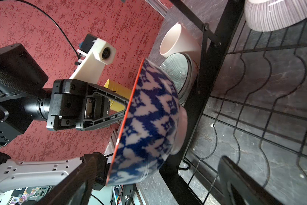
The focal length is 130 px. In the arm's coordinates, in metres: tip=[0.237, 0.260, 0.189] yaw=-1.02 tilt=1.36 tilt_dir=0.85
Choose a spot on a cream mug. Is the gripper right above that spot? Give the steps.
Cream mug: pixel (178, 40)
Going straight down, the gripper lands at: (153, 164)
Error right in the image ≈ 0.004 m
Error up in the image ≈ 0.251 m
Image right, in the arm's axes = (cos(yaw), sin(yaw)) = (cos(-1.02), sin(-1.02)) = (0.523, -0.852)
Image up, in the arm's axes = (-sin(yaw), cos(yaw)) = (0.852, 0.523)
Move = error right · image right + error up · image up = 0.004 · (0.523, -0.852) + 0.251 · (0.852, 0.523) = (0.216, 0.128) m
Goal = tip + move = (0.237, 0.260) + (0.216, 0.128) = (0.453, 0.388) m
Length of the move = √(0.216² + 0.128²) = 0.251 m
Lined up (within 0.02 m)? 0.251 ≥ 0.02, so no
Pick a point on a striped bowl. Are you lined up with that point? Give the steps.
Striped bowl: pixel (282, 7)
Going straight down, the gripper lands at: (153, 164)
Error right in the image ≈ 0.145 m
Error up in the image ≈ 0.174 m
Image right, in the arm's axes = (cos(yaw), sin(yaw)) = (cos(-1.02), sin(-1.02)) = (0.523, -0.852)
Image up, in the arm's axes = (-sin(yaw), cos(yaw)) = (0.852, 0.523)
Move = error right · image right + error up · image up = 0.145 · (0.523, -0.852) + 0.174 · (0.852, 0.523) = (0.224, -0.033) m
Goal = tip + move = (0.237, 0.260) + (0.224, -0.033) = (0.461, 0.227) m
Length of the move = √(0.224² + (-0.033)²) = 0.226 m
Lined up (within 0.02 m)? 0.226 ≥ 0.02, so no
